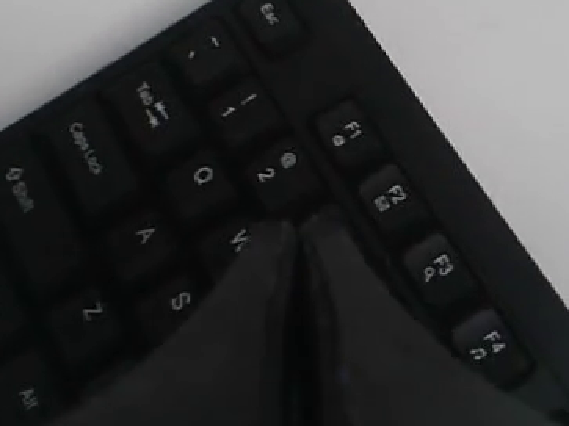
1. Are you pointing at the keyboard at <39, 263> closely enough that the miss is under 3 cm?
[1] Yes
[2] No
2
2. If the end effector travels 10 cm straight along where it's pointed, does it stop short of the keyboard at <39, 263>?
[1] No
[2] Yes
1
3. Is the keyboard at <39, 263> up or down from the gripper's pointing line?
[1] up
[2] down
2
